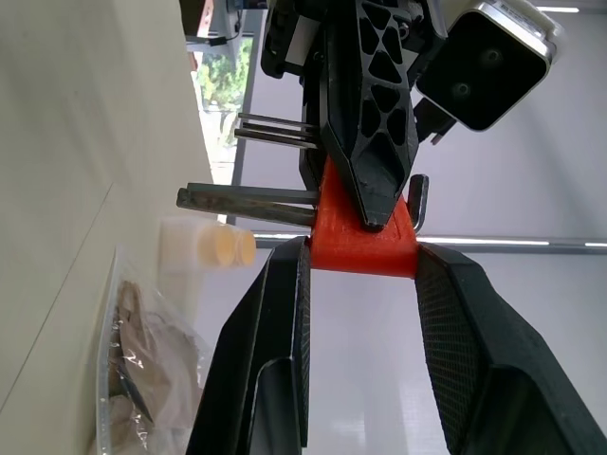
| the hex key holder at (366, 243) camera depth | 0.095 m |
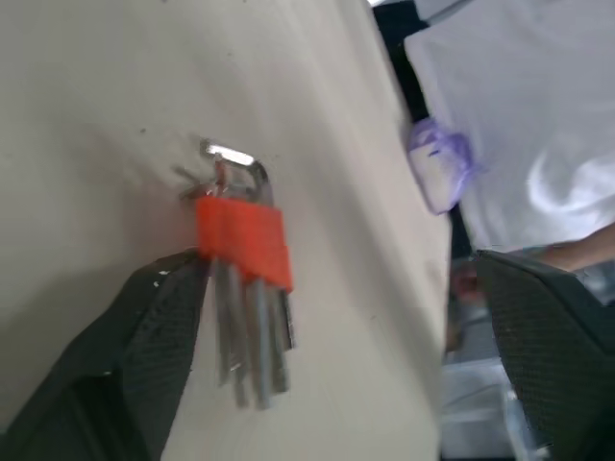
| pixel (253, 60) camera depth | 0.161 m |
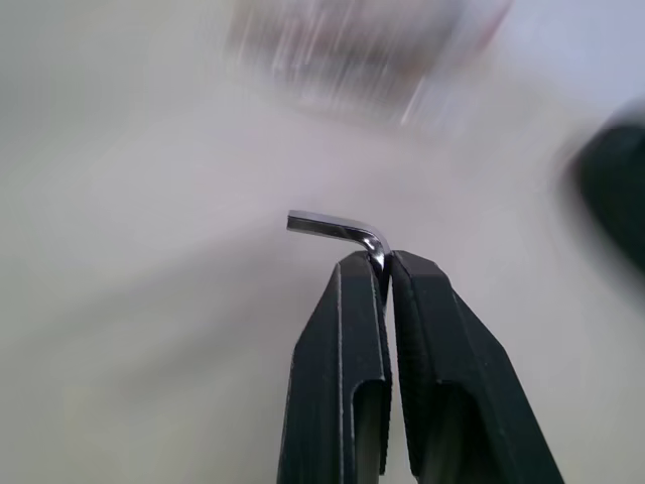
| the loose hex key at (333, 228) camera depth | 0.107 m |
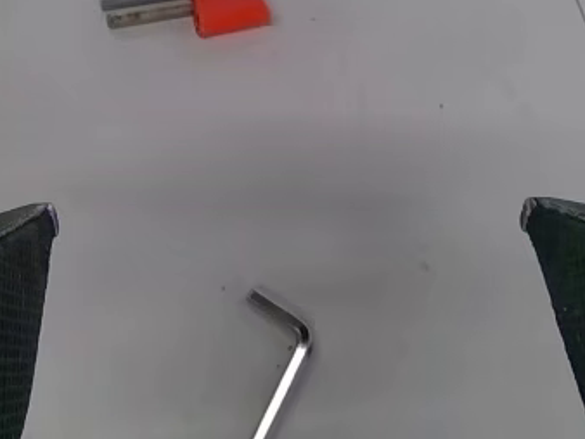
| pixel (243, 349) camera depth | 0.219 m |
